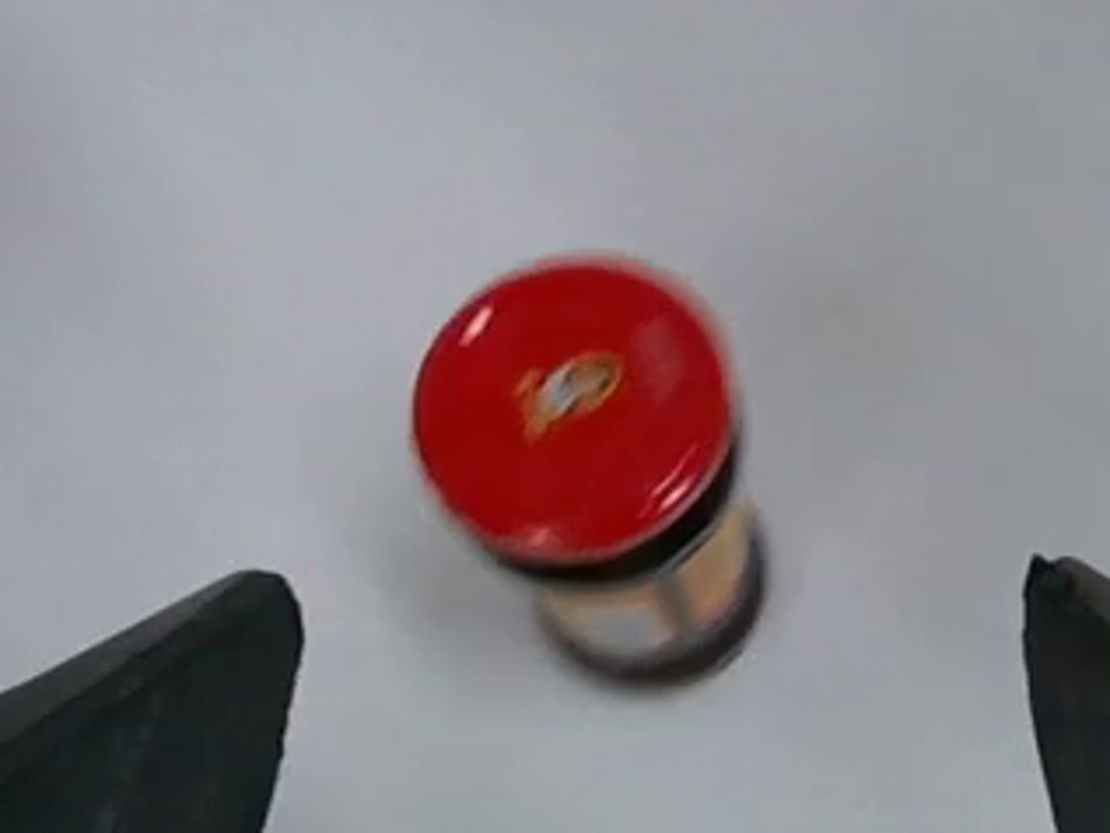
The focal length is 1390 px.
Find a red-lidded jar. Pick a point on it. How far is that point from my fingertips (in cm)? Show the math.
Where the fingertips would meet: pixel (658, 595), depth ≈ 14.9 cm
Red-lidded jar: pixel (572, 397), depth ≈ 27.2 cm
Forward = object depth − fingertip depth = 27.2 − 14.9 = 12.3 cm
Right of the fingertips ≈ -2.1 cm
Down from the fingertips ≈ -2.3 cm
Straight-line distance = √(forward² + right² + down²) = √(12.3² + (-2.1)² + (-2.3)²) = 12.7 cm
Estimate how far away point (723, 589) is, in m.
0.348
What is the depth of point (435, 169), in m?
0.459
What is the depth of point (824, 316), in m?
0.424
